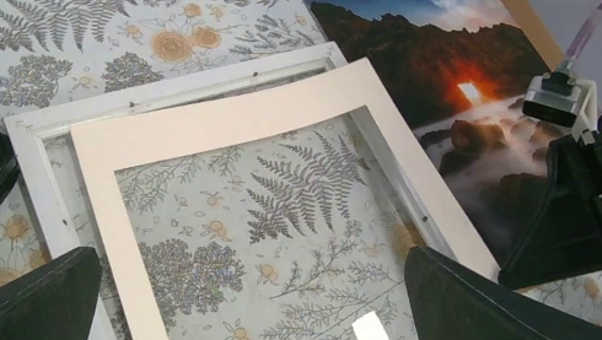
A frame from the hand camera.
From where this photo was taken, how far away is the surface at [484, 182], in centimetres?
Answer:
59.3 centimetres.
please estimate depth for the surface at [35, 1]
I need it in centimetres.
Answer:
51.0 centimetres.
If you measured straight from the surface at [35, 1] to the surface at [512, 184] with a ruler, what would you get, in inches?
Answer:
21.3 inches.
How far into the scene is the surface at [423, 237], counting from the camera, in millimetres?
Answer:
505 millimetres.
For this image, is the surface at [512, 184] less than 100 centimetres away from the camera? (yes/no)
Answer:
Yes.
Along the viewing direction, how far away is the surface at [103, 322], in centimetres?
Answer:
38.0 centimetres.
